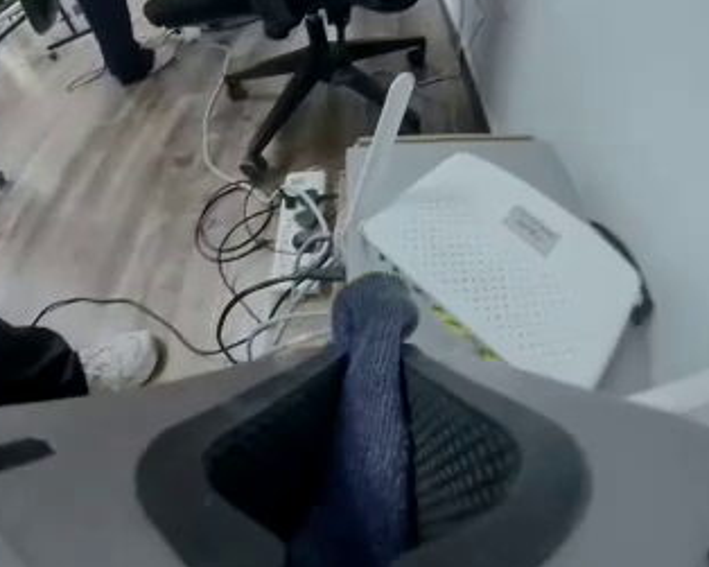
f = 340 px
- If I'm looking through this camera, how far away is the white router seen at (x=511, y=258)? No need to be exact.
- Roughly 9 inches from the viewpoint.
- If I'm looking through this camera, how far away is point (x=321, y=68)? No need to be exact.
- Roughly 31 inches from the viewpoint.
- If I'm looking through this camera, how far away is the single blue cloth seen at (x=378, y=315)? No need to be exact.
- Roughly 4 inches from the viewpoint.
